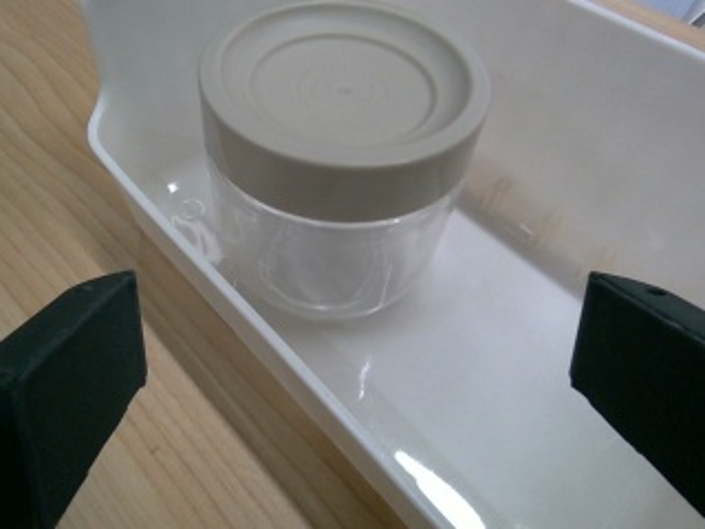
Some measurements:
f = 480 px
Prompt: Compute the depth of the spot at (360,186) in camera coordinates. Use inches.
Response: 4.4 inches

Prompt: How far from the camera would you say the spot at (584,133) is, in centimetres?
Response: 18.1 centimetres

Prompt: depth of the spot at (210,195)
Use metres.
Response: 0.217 metres

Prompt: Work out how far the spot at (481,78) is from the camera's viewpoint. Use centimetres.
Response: 13.1 centimetres

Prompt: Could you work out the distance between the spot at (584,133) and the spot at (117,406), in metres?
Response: 0.176 metres

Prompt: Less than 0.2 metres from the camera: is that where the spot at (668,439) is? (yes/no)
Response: yes

